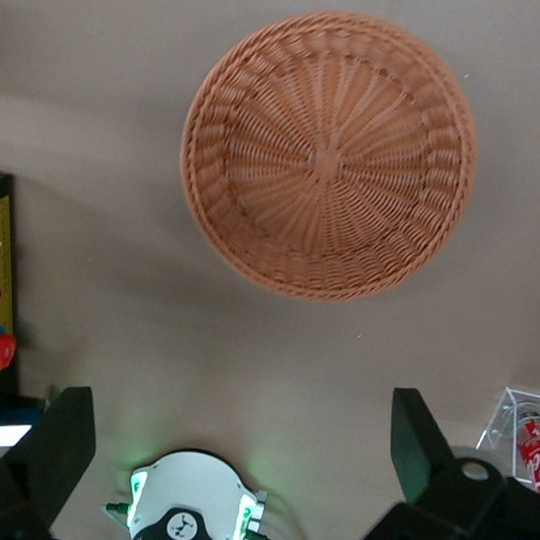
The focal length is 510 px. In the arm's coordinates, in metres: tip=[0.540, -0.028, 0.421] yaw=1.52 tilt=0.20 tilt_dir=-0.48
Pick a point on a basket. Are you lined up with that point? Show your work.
Basket: pixel (330, 154)
Spot straight below the gripper: (302, 152)
Error right in the picture ≈ 0.030 m
Error up in the picture ≈ -0.002 m
Picture right, in the arm's axes = (cos(yaw), sin(yaw)) = (cos(1.52), sin(1.52)) = (0.051, 0.999)
Picture up, in the arm's axes = (-sin(yaw), cos(yaw)) = (-0.999, 0.051)
Move = error right × picture right + error up × picture up = 0.030 × (0.051, 0.999) + (-0.002) × (-0.999, 0.051) = (0.004, 0.030) m
Goal = tip + move = (0.540, -0.028) + (0.004, 0.030) = (0.544, 0.002) m
Length of the move = √(0.004² + 0.030²) = 0.030 m
Lined up (within 0.02 m)? 0.030 ≥ 0.02, so no
